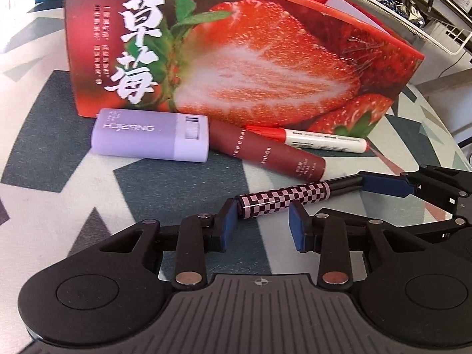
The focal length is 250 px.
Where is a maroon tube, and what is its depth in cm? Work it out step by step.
Position in the image: (266, 154)
Endpoints: (209, 132), (324, 174)
Size in pixels = sqrt((324 - 209)**2 + (174 - 132)**2) = 122 px
True size ~ 10.0 cm
Depth = focal length * true size / size in pixels = 250 * 10.0 / 122 = 20.5 cm
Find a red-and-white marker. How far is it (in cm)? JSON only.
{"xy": [316, 140], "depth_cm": 23.7}
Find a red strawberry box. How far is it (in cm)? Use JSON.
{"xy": [233, 54], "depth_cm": 16.7}
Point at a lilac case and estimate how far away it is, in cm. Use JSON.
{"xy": [150, 139], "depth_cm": 16.3}
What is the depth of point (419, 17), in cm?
44.7
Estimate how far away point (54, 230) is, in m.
0.11
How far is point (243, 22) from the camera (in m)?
0.15
